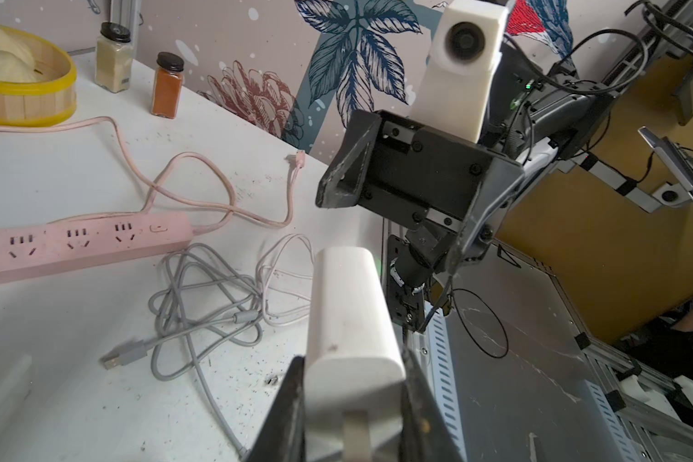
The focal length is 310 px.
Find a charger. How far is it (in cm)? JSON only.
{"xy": [0, 385], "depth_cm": 21.6}
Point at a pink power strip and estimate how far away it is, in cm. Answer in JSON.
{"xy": [119, 238], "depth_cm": 35.6}
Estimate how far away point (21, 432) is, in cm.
24.0
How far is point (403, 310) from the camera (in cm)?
51.4
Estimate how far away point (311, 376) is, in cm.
7.6
